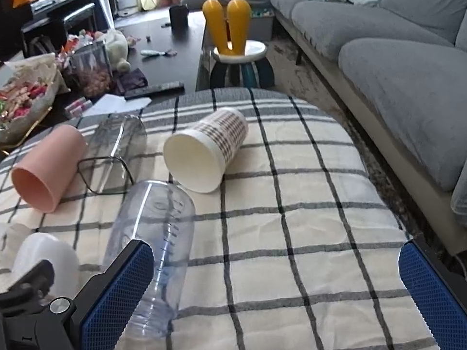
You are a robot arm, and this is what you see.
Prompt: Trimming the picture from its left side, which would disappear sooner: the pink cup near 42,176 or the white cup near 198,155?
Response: the pink cup

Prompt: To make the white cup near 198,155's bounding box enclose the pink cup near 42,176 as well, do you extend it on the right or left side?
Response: left

